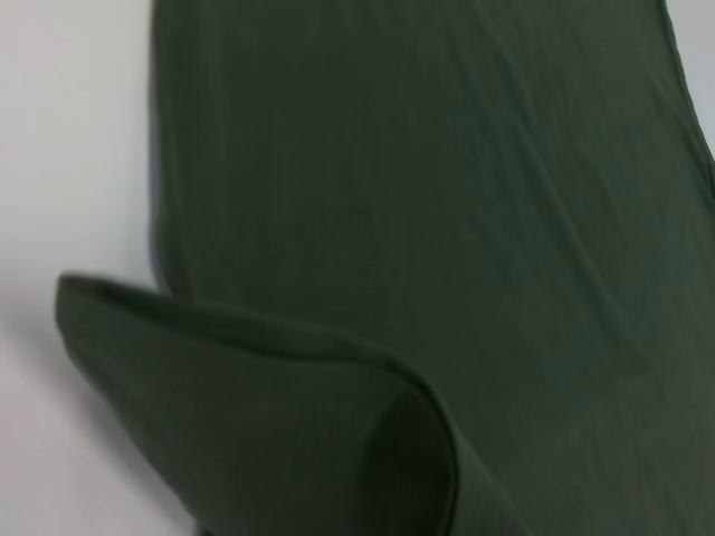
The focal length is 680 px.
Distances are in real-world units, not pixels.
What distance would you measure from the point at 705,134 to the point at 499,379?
423 mm

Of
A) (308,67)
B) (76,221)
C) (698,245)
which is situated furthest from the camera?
(698,245)

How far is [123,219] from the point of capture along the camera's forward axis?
24.6 cm

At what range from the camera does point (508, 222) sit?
0.391m

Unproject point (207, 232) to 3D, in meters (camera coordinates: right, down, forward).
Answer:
(-0.055, -0.015, 0.263)

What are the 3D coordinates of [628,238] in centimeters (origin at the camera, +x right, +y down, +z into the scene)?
(19.0, -2.3, 46.9)

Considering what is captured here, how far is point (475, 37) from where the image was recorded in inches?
17.33

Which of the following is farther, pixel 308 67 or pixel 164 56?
pixel 308 67

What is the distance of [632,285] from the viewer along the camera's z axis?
449mm

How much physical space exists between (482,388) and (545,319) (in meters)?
0.074

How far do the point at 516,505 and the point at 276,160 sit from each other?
0.190 meters

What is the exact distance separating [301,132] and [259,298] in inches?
3.57

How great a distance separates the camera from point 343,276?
0.298m

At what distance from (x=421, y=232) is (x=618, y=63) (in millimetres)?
327

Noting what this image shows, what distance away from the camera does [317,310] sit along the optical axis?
0.281 meters

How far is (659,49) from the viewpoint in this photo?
62.7cm

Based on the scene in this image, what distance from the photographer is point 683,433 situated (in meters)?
0.420

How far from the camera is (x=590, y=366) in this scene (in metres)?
0.387

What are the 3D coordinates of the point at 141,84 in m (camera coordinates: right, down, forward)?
(-0.083, -0.075, 0.272)

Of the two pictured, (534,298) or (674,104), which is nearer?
(534,298)

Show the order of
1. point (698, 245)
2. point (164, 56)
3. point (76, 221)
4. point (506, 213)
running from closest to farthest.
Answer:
point (76, 221), point (164, 56), point (506, 213), point (698, 245)

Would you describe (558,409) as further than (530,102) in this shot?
No

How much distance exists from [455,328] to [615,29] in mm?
386
